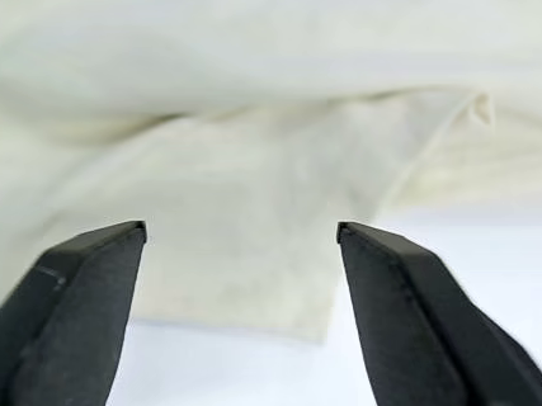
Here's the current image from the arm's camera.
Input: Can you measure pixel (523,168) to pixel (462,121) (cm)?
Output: 3.9cm
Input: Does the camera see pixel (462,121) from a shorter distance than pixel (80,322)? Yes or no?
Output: No
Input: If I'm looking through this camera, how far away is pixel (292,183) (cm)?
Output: 16.3cm
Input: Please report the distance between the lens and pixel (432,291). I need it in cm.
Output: 6.4cm
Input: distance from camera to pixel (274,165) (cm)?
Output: 16.3cm
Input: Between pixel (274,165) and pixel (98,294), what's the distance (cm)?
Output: 10.3cm
